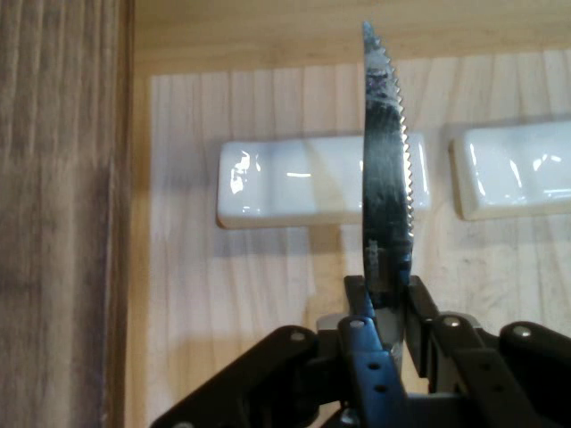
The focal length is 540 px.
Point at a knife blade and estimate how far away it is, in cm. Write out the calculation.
Location: (387, 193)
Edges: (363, 194), (411, 194)
Span in the image = 411 − 363 = 48 px
Actual span ≈ 1.5 cm
Depth = focal length × actual span / span in the image = 540 × 1.5 / 48 = 16.9 cm
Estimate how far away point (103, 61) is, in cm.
18.9
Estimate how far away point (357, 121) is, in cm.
29.2
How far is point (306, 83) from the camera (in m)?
0.30
